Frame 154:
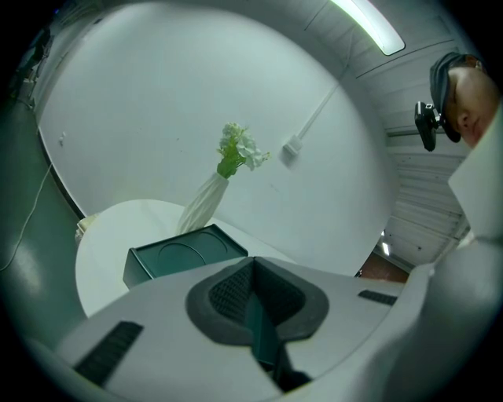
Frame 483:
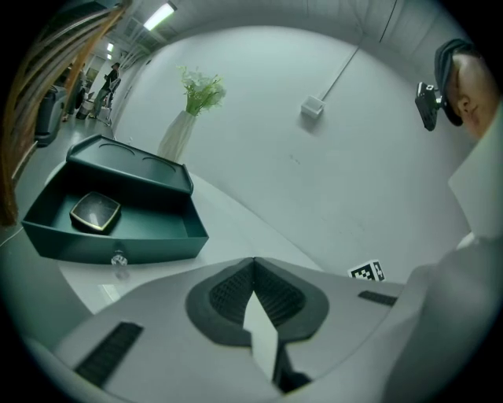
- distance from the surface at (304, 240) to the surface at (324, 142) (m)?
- 0.461 meters
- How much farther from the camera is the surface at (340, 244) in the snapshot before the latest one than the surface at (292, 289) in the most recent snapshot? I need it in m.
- 0.885 meters
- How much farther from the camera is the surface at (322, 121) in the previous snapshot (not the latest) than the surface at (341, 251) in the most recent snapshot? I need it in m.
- 0.193 meters
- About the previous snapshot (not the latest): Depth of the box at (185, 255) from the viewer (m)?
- 0.180 meters
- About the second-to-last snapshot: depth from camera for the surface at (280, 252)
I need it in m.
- 0.772 meters
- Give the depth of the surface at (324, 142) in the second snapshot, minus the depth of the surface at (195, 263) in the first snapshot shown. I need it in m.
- 0.277 meters
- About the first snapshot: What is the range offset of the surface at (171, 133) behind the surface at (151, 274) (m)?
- 0.401 meters
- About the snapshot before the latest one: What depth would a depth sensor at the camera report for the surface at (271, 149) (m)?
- 0.630 meters
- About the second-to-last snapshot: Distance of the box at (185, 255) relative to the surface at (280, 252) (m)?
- 0.721 meters
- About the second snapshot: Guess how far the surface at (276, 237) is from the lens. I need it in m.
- 0.478 meters
